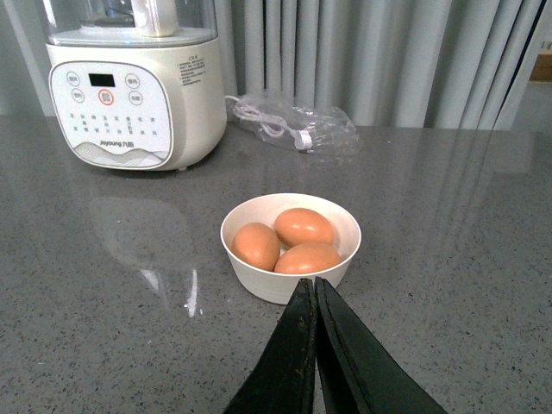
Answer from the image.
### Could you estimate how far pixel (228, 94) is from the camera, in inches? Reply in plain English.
In camera coordinates, pixel (228, 94) has a depth of 26.4 inches.

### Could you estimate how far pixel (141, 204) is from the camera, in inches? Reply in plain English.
In camera coordinates, pixel (141, 204) has a depth of 16.3 inches.

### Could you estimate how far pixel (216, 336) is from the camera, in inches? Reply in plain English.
In camera coordinates, pixel (216, 336) has a depth of 10.0 inches.

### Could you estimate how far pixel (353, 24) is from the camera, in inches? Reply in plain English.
In camera coordinates, pixel (353, 24) has a depth of 23.9 inches.

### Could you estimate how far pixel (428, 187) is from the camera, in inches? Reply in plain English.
In camera coordinates, pixel (428, 187) has a depth of 18.2 inches.

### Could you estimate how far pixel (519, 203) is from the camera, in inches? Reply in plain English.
In camera coordinates, pixel (519, 203) has a depth of 16.9 inches.

